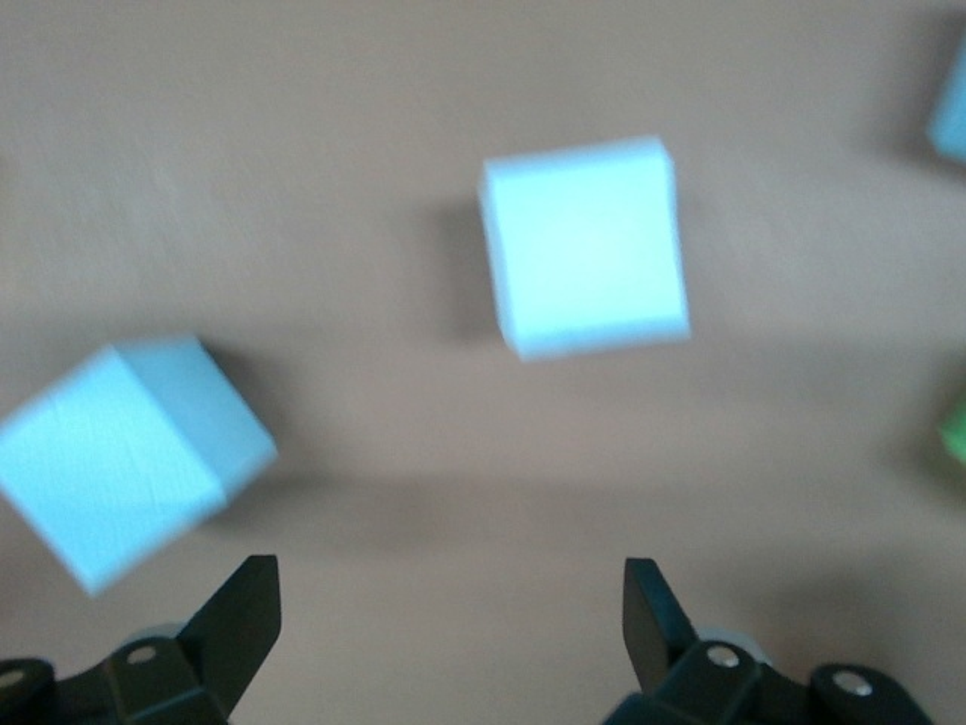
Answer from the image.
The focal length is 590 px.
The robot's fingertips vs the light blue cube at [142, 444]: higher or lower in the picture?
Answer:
Lower
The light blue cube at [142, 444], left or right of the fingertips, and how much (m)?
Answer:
Left 0.104 meters
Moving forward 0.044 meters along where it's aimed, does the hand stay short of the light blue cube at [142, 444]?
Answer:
No
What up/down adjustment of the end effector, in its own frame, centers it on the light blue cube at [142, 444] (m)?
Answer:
Up 0.035 meters
